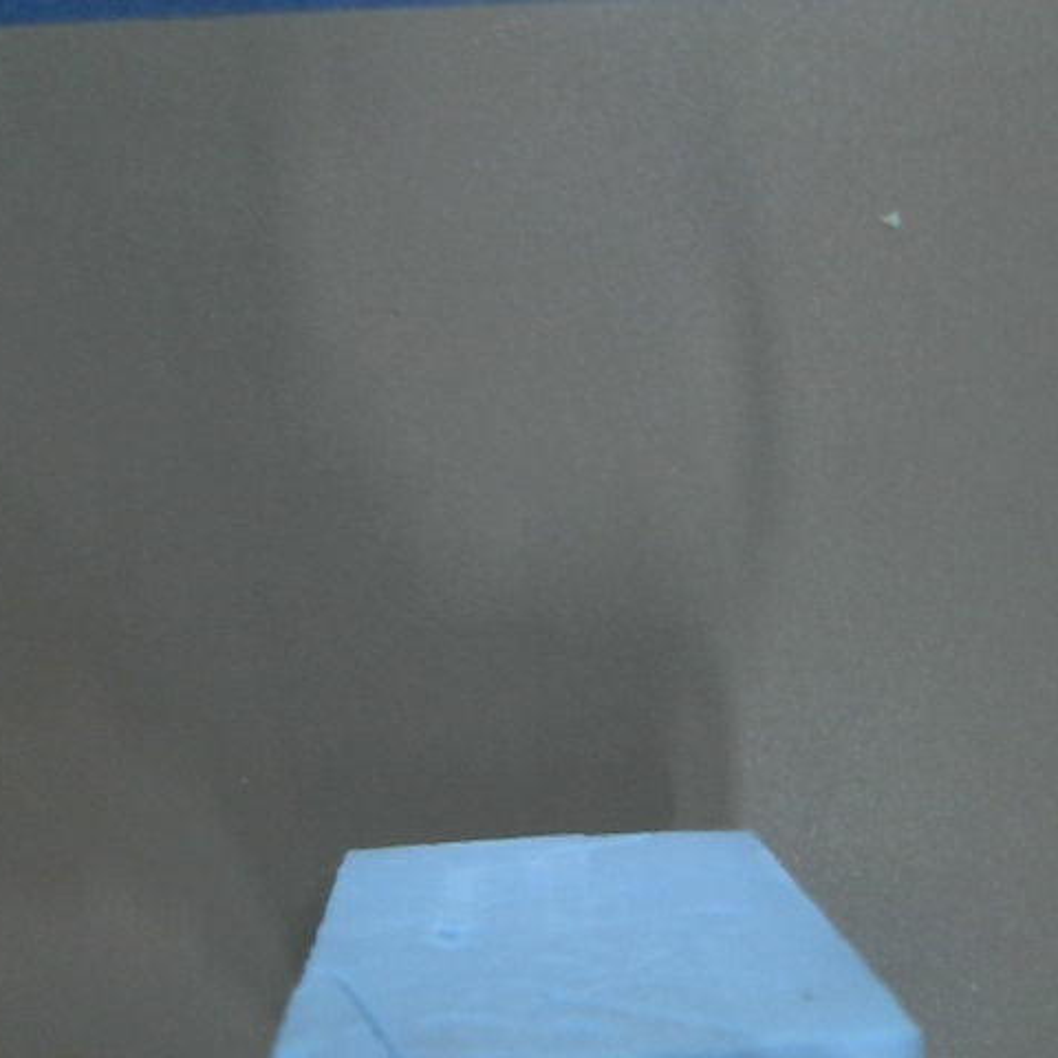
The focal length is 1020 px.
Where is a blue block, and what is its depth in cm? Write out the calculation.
Position in the image: (624, 946)
Endpoints: (316, 944), (847, 944)
Apparent size = 847 − 316 = 531 px
Physical size ≈ 6.7 cm
Distance from the camera = focal length × physical size / apparent size = 1020 × 6.7 / 531 = 12.9 cm
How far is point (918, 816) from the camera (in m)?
0.180
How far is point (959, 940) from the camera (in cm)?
18.2
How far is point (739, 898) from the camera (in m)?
0.141
